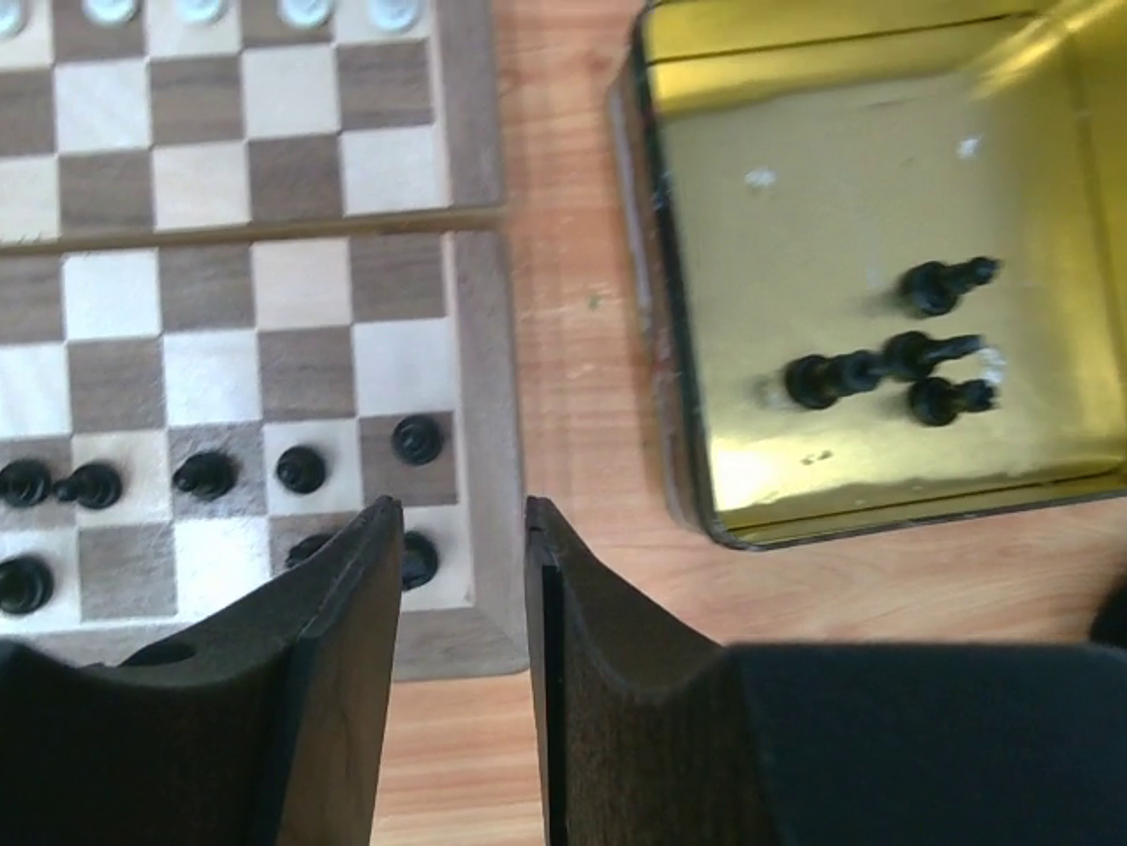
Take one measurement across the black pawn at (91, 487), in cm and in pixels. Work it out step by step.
True size ≈ 1.8 cm
Edge pixels: (64, 501), (119, 474)
Size in the image = √((119 - 64)² + (501 - 474)²) = 61 px
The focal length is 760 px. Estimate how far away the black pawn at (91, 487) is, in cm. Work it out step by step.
Depth = focal length · true size / size in the image = 760 · 1.8 / 61 = 22.4 cm
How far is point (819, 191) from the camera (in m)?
0.271
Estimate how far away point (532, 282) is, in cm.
27.1
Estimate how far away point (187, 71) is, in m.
0.245
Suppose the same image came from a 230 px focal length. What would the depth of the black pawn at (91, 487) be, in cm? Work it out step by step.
Depth = focal length · true size / size in the image = 230 · 1.8 / 61 = 6.8 cm
